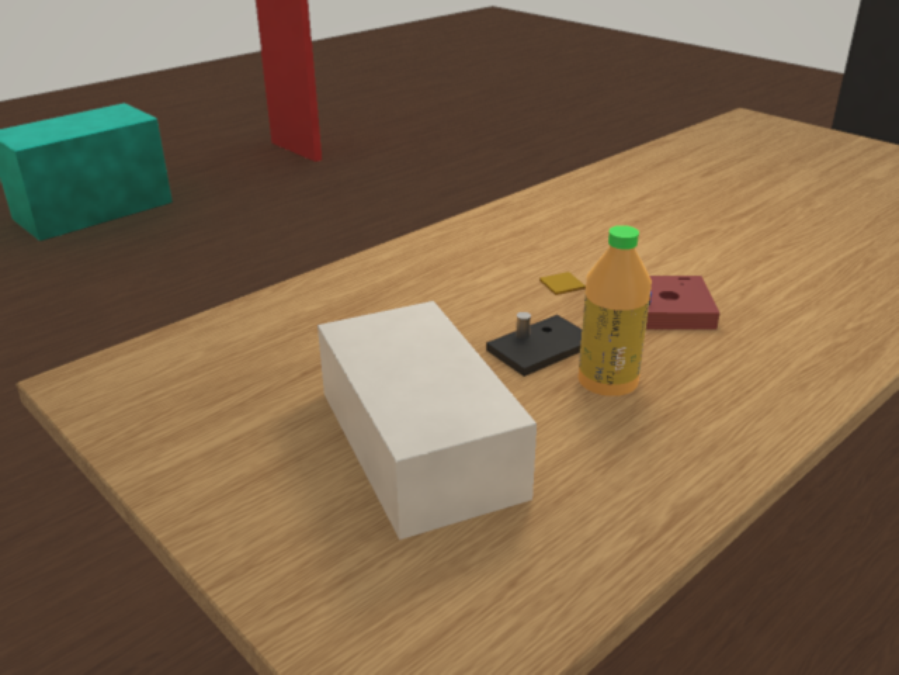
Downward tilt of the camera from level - 31 deg
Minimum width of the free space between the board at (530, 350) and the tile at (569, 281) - 7cm
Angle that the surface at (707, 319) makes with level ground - 88 deg
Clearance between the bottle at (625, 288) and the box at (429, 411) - 14cm
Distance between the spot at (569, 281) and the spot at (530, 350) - 19cm
